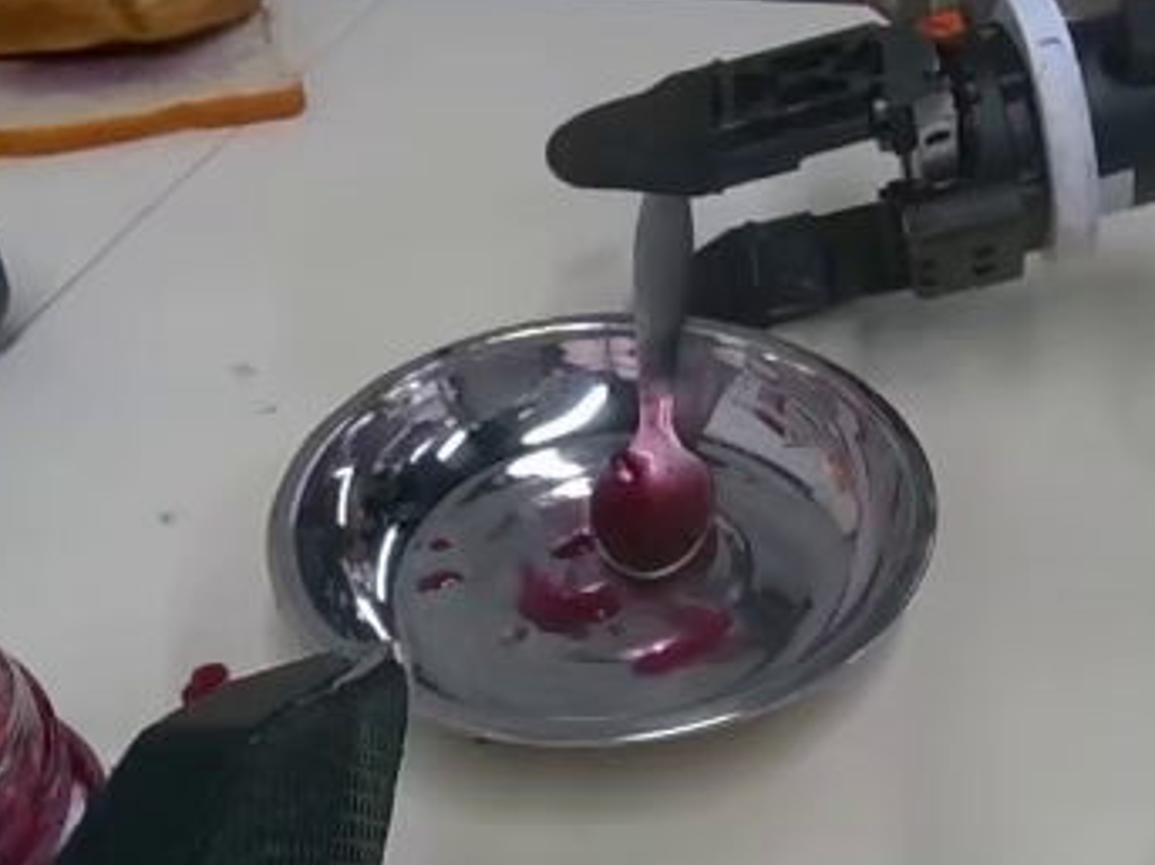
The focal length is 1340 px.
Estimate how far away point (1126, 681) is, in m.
0.280
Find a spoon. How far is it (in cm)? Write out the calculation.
Pixel: (651, 506)
Edges: (651, 196), (651, 577)
Apparent span = 577 - 196 = 381 px
Real span: about 9.1 cm
Distance from the camera = focal length * real span / apparent span = 1340 * 9.1 / 381 = 32.0 cm
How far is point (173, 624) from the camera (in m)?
0.292
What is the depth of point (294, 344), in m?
0.376
